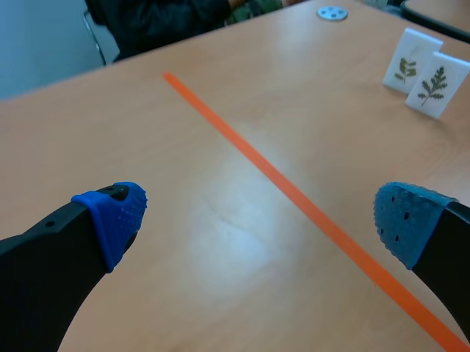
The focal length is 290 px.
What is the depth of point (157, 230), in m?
0.33
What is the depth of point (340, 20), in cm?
66.2
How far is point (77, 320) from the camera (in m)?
0.28
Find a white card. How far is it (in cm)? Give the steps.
Pixel: (416, 47)
Edges: (400, 90), (424, 35)
Span in pixels = sqrt((424 - 400)**2 + (90 - 35)**2) = 60 px
Physical span ~ 9.0 cm
Depth = focal length * physical span / span in pixels = 290 * 9.0 / 60 = 43.5 cm
